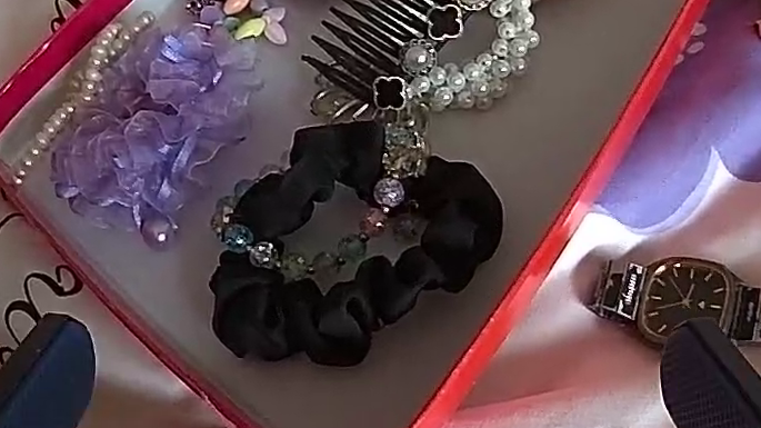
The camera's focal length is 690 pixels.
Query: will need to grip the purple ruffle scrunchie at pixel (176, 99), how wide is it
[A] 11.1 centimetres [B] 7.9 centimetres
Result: B
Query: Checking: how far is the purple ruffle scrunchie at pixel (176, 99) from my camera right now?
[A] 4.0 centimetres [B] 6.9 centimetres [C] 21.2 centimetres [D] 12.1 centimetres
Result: C
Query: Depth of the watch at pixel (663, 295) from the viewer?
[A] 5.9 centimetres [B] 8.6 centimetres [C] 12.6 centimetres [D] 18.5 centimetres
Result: D
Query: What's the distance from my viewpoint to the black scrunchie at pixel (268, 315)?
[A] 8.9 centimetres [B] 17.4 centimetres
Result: B
